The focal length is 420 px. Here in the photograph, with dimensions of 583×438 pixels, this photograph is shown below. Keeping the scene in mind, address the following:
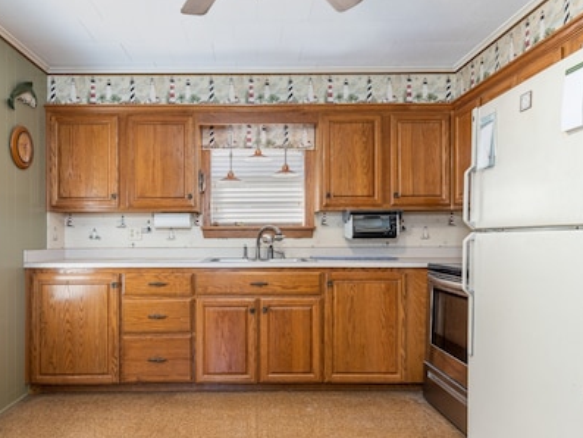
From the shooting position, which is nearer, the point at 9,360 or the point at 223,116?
the point at 9,360

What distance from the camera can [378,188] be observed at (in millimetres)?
3453

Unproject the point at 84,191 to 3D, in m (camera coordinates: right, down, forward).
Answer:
(-1.64, -0.22, 3.17)

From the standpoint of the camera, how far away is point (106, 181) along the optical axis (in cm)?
319

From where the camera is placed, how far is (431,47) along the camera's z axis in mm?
3182

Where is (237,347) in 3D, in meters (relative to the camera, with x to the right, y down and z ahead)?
(-0.39, 0.91, 2.93)

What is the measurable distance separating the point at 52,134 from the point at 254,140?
160 cm

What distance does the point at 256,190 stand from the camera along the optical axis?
3.58 metres

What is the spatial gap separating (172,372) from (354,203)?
1.88 metres

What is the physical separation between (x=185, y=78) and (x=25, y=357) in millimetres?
2406

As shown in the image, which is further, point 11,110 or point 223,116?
point 223,116

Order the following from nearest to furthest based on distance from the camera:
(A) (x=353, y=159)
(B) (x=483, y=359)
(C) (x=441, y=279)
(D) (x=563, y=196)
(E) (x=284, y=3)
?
1. (D) (x=563, y=196)
2. (B) (x=483, y=359)
3. (E) (x=284, y=3)
4. (C) (x=441, y=279)
5. (A) (x=353, y=159)

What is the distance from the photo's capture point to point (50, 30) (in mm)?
2593

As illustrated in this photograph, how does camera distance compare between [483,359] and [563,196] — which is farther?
[483,359]

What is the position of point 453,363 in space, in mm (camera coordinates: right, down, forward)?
(953, 874, 2657)

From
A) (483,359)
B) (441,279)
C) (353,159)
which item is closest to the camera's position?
(483,359)

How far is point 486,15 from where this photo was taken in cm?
276

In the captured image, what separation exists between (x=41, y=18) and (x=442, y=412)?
3.46 metres

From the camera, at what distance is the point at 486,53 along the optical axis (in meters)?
3.15

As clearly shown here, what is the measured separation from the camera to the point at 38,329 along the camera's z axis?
278 centimetres

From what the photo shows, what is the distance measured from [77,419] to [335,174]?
8.18 ft

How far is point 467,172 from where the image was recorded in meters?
2.23

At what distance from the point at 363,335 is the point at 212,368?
110 centimetres
